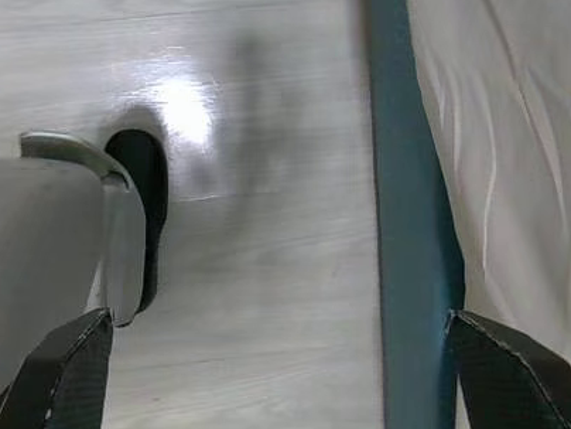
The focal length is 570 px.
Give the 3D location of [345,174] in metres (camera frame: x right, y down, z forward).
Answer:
(0.062, -0.041, 0.617)

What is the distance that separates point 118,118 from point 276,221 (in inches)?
7.63

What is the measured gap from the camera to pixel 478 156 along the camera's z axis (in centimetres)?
27.8

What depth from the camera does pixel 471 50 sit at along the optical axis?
0.272 meters

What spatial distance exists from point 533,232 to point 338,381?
465 mm

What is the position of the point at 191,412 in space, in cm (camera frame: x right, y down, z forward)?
(-10.9, 22.9, 64.2)

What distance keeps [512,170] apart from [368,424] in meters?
0.511

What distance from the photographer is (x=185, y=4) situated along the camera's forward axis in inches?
22.02

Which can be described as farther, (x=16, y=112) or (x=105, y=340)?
(x=16, y=112)

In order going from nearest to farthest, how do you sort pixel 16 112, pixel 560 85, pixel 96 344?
pixel 96 344 → pixel 560 85 → pixel 16 112

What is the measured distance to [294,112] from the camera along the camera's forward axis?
589 millimetres

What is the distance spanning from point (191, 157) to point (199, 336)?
19.6cm

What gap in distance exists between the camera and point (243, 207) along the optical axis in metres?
0.600

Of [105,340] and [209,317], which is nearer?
[105,340]

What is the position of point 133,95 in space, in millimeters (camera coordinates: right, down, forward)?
(-152, -119, 570)

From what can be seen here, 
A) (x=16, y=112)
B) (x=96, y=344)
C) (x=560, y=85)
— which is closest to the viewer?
(x=96, y=344)

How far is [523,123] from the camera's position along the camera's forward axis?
243 mm

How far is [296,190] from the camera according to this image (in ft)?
1.993

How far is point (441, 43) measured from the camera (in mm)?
293

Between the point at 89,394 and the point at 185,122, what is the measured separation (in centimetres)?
50.5

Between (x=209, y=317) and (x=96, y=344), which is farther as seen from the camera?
(x=209, y=317)

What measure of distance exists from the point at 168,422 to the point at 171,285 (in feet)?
0.554

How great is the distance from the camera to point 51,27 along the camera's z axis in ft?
1.757
